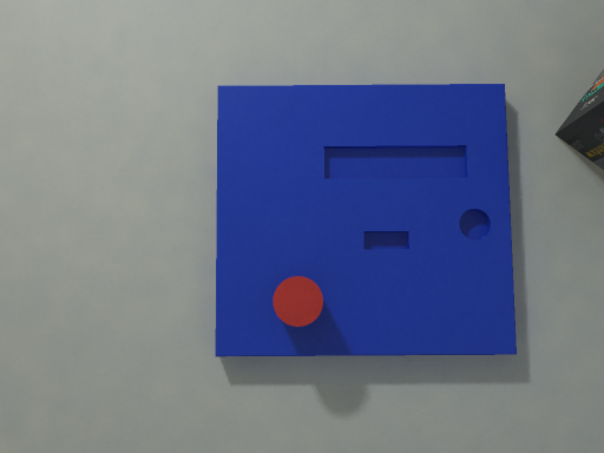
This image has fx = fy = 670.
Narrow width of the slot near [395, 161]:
1.5 cm
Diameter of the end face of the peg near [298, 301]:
2.0 cm
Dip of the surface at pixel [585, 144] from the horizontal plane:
90°
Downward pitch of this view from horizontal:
83°
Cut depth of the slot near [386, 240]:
0.6 cm
